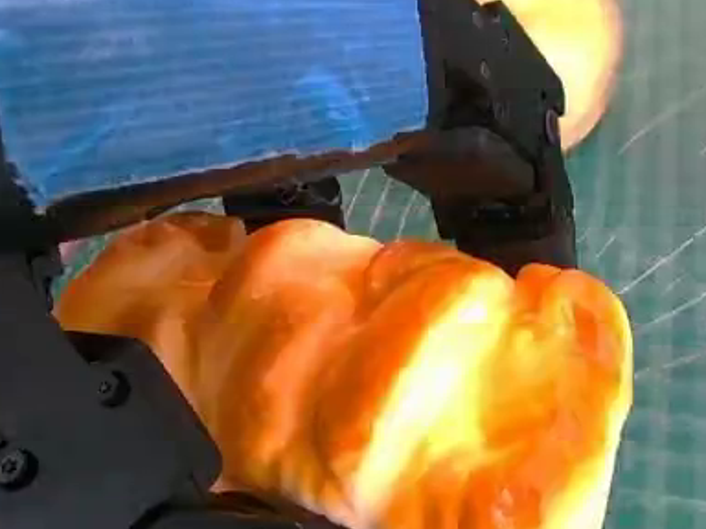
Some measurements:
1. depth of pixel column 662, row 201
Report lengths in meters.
0.201 meters
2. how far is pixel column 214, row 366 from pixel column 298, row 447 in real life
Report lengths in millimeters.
19 millimeters
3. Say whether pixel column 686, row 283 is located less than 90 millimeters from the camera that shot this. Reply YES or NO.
NO
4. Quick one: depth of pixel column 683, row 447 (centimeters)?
15.0 centimeters
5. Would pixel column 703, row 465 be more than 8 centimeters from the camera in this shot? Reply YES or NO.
YES
